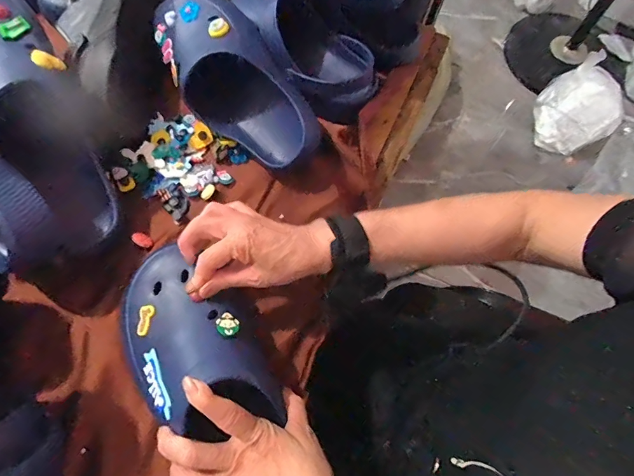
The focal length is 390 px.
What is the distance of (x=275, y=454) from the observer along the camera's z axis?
313 mm

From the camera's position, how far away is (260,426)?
0.33 m

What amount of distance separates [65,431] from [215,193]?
292mm

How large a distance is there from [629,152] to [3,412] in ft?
5.17

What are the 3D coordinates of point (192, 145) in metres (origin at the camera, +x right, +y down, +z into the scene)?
(-0.162, -0.121, 0.516)

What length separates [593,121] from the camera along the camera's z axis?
1.16 meters

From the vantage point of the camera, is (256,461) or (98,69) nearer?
(256,461)

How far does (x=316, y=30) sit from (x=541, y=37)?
4.046ft

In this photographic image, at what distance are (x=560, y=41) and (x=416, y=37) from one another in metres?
1.04

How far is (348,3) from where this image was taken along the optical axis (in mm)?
502

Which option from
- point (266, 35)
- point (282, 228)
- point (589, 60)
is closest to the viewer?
point (282, 228)

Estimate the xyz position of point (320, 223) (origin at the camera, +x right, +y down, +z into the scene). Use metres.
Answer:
(0.003, -0.014, 0.386)

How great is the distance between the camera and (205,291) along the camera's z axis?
14.68 inches

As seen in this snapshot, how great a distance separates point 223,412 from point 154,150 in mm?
336

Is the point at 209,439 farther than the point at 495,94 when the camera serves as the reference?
No

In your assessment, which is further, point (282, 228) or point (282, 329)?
point (282, 329)

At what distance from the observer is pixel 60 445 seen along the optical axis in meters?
0.39

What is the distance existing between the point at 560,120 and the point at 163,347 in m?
1.24

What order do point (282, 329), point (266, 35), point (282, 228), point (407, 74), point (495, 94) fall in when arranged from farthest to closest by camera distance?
point (495, 94) → point (407, 74) → point (266, 35) → point (282, 329) → point (282, 228)

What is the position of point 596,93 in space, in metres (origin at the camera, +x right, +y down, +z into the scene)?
(0.824, -0.424, 1.153)

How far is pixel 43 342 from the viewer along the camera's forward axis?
1.340 ft

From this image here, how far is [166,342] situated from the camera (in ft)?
1.22

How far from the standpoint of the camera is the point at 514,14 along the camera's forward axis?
141.0 centimetres
